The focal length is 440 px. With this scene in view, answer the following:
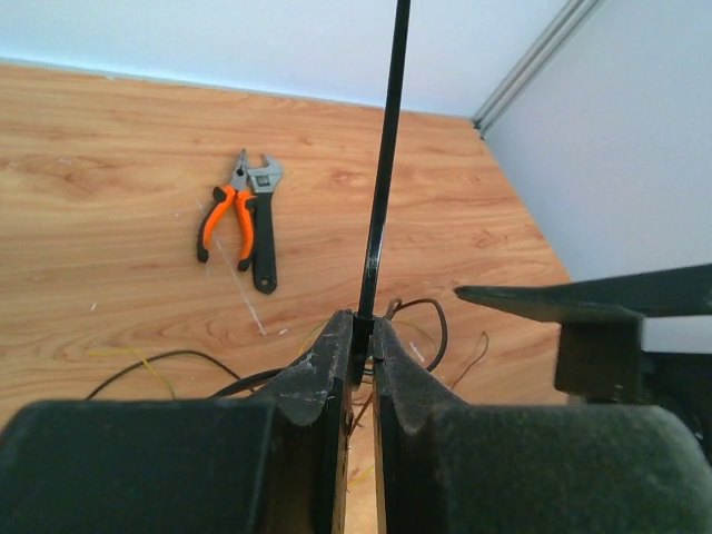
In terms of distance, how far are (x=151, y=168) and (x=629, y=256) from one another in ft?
2.33

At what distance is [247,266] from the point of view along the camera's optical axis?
1.447ft

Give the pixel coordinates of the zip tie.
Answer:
(384, 167)

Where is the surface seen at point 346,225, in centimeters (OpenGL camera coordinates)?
(-2.1, 5.8, -54.9)

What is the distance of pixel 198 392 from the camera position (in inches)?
14.36

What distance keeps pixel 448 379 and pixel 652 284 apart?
1.060 ft

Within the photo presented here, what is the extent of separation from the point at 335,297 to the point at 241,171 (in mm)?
179

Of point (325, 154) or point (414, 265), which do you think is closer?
point (414, 265)

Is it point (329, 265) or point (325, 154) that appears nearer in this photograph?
point (329, 265)

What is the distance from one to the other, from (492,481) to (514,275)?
0.66 metres

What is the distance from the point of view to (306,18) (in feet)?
1.83

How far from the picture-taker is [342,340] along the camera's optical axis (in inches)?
4.54

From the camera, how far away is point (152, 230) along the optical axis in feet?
1.39

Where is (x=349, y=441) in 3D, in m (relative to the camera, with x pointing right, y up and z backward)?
(-0.002, -0.031, -0.078)

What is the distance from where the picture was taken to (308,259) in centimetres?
49.2

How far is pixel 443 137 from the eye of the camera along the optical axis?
77.9cm

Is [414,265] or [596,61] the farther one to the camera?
[596,61]

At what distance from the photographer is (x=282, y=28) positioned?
55.8cm
